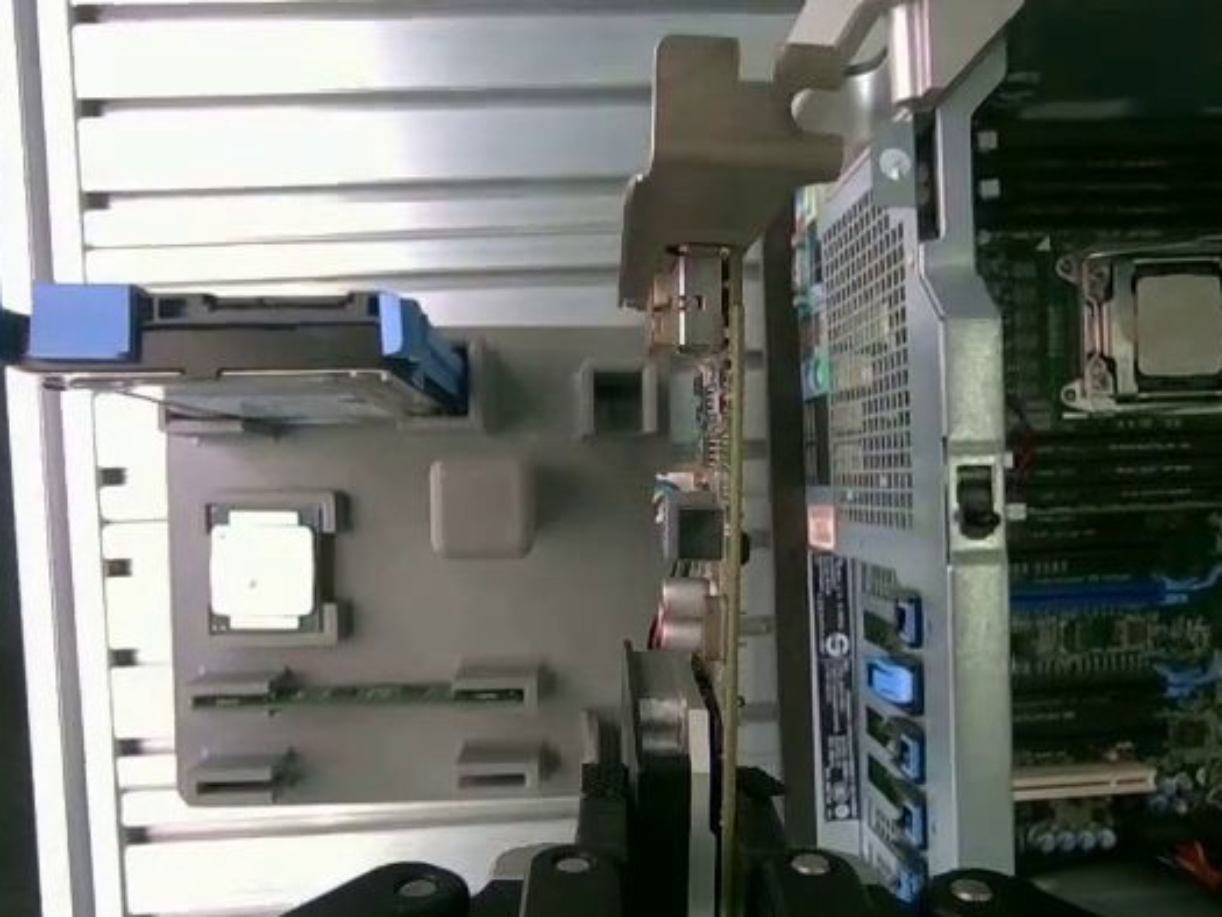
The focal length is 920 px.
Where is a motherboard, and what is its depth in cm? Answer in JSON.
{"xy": [1181, 271], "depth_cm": 39.9}
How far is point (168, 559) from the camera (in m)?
0.398
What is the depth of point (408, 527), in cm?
40.2
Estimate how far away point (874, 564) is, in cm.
31.3
